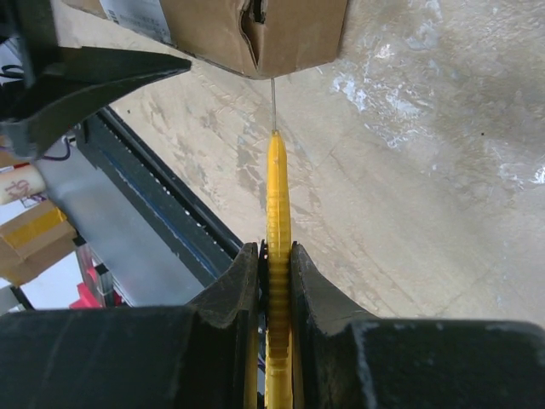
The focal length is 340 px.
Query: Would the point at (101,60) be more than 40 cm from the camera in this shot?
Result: No
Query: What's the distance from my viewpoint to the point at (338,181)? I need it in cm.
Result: 26.2 cm
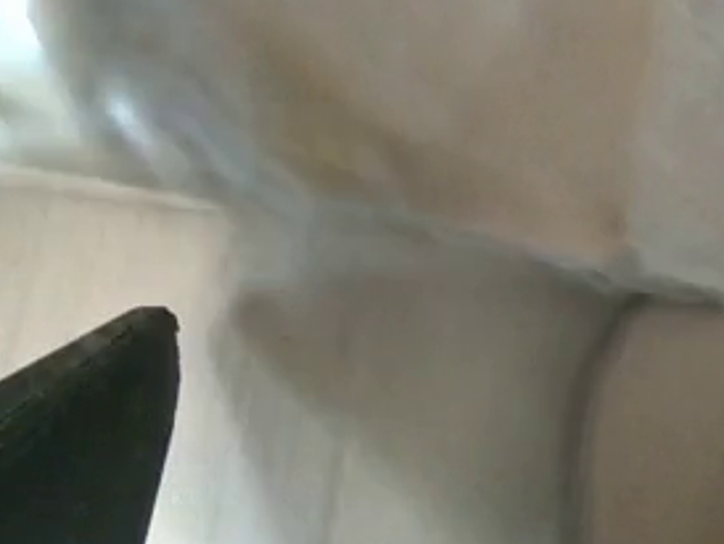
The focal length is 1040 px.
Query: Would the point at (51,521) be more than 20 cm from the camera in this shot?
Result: No
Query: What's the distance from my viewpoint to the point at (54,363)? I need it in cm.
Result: 12.3 cm
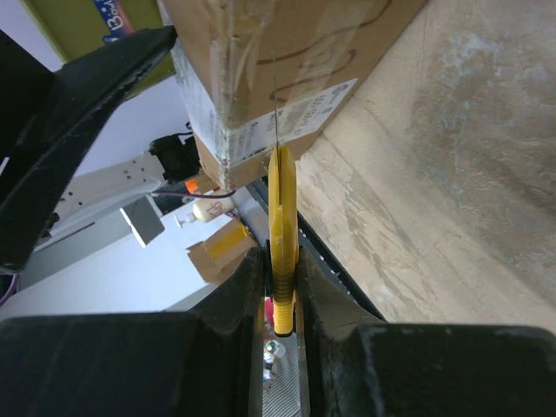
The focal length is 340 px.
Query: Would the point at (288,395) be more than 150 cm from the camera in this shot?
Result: No
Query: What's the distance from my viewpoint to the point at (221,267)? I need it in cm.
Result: 101.6 cm
